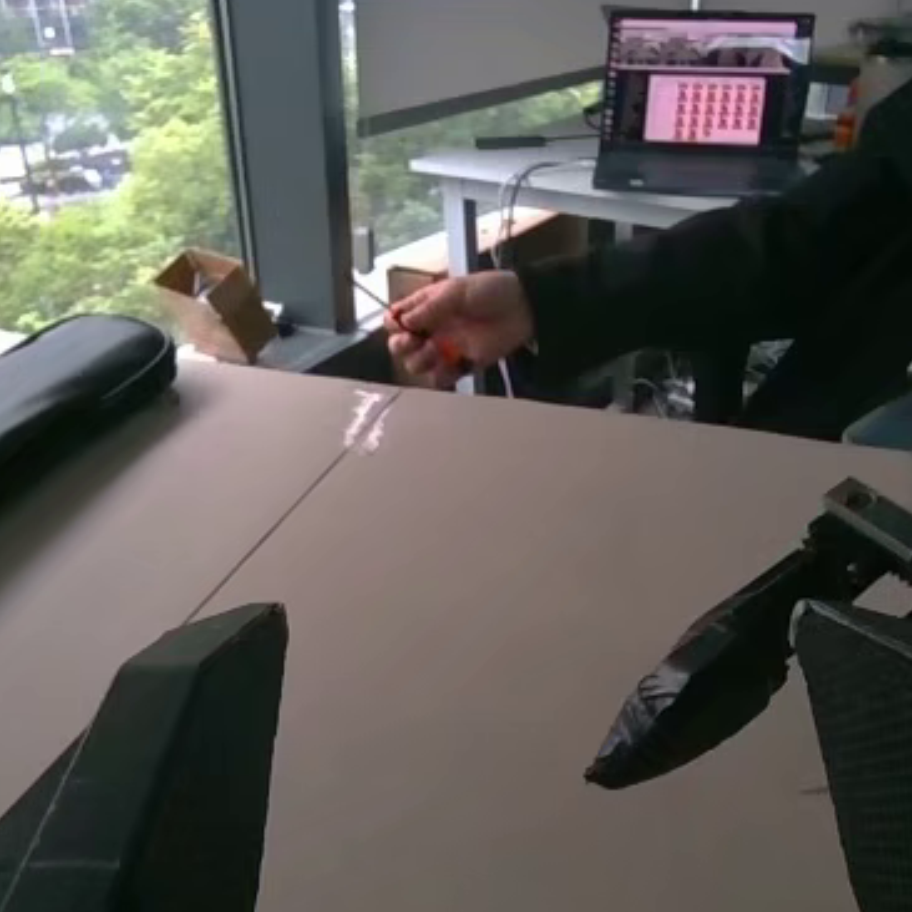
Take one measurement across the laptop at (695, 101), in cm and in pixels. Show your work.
Actual size ≈ 23.1 cm
Endpoints: (607, 95), (804, 109)
Size in the image = √((804 - 607)² + (109 - 95)²) = 197 px
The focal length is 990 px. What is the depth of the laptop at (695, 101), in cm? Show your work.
Depth = focal length · actual size / size in the image = 990 · 23.1 / 197 = 116.1 cm
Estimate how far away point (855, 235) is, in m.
0.82
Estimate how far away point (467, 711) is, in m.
0.38
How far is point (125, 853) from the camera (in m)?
0.06
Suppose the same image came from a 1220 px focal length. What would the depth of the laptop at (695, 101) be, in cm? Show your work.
Depth = focal length · actual size / size in the image = 1220 · 23.1 / 197 = 143.1 cm
